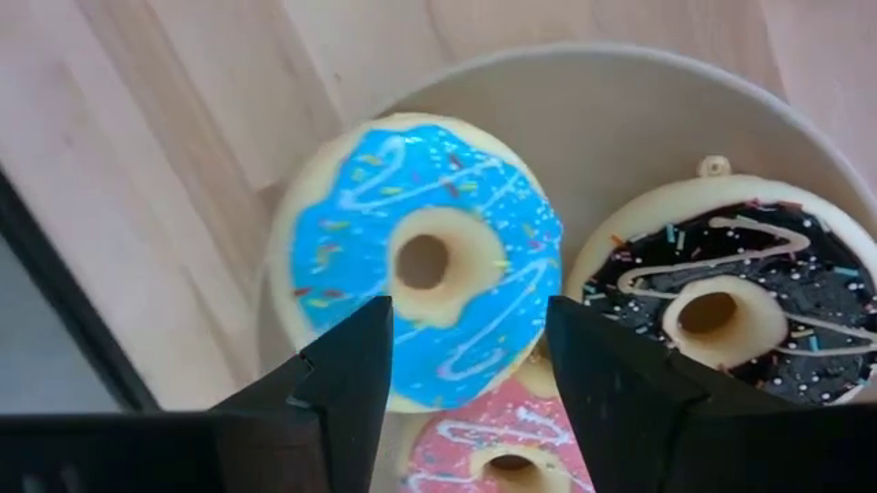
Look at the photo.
Prompt: After rotating the image 180 degrees, does the pink iced donut at <500, 452> appear to the left of the chocolate-brown iced donut at <726, 310>?
A) yes
B) no
Response: B

Prompt: Would a rightward swipe starting at the pink iced donut at <500, 452>, as seen by the camera, head toward the chocolate-brown iced donut at <726, 310>?
A) no
B) yes
Response: B

Prompt: If this image were a map with north pointing up, which of the pink iced donut at <500, 452> or the blue iced donut at <411, 262> would lie further north?
A) the blue iced donut
B) the pink iced donut
Response: A

